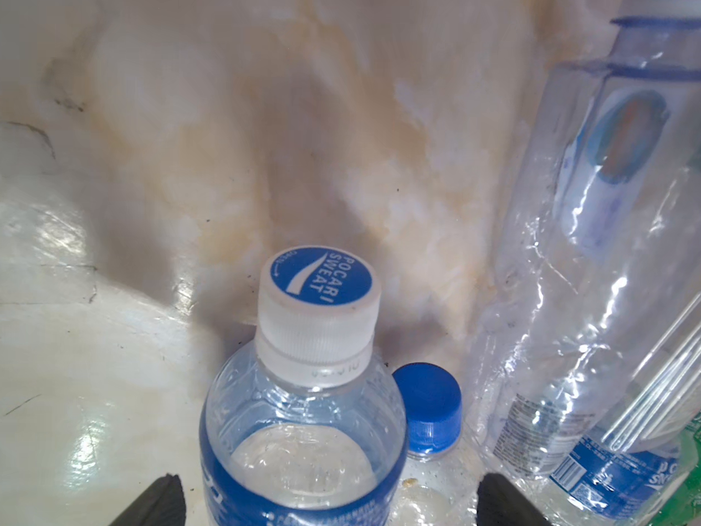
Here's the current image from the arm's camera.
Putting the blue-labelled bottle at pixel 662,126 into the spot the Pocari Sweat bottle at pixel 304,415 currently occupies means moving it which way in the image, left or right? left
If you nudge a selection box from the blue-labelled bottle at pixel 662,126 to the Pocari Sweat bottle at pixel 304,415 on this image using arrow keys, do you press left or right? left
